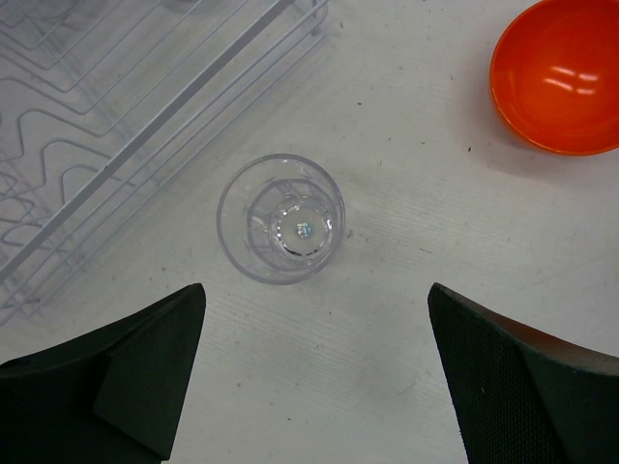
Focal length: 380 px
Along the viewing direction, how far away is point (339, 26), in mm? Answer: 332 mm.
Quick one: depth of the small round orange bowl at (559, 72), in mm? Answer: 277 mm.
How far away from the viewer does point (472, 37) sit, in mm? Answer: 314 mm.
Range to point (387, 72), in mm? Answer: 323 mm.
